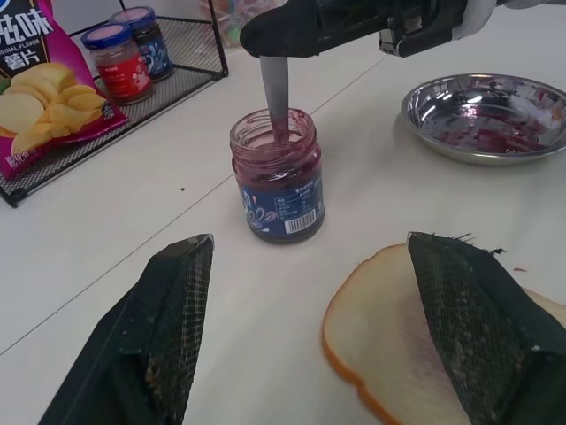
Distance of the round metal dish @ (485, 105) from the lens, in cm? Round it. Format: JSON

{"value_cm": 32}

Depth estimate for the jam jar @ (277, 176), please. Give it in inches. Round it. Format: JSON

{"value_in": 8}

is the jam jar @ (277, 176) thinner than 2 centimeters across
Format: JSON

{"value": false}

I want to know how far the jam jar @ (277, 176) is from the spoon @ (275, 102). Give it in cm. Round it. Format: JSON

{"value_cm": 5}

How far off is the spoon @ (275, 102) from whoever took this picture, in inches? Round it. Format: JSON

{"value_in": 8}

